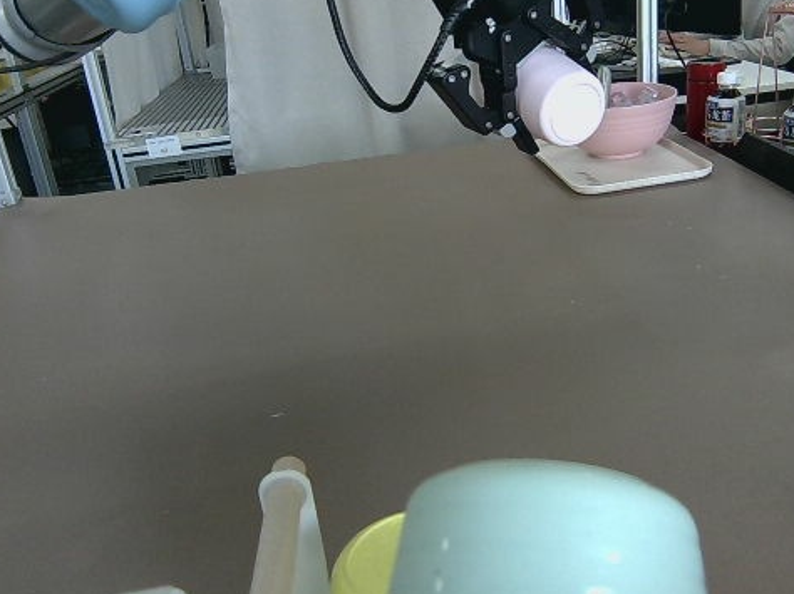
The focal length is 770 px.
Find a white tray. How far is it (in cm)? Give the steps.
Location: (667, 163)
Endpoints: (552, 168), (711, 162)
Apparent size = √((711 − 552)² + (168 − 162)²) = 159 px
Real size ≈ 24.2 cm
Distance from the camera = focal length × real size ÷ apparent size = 770 × 24.2 ÷ 159 = 117.2 cm
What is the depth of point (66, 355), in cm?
79.9
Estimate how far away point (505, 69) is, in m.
0.54
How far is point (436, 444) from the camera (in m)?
0.60
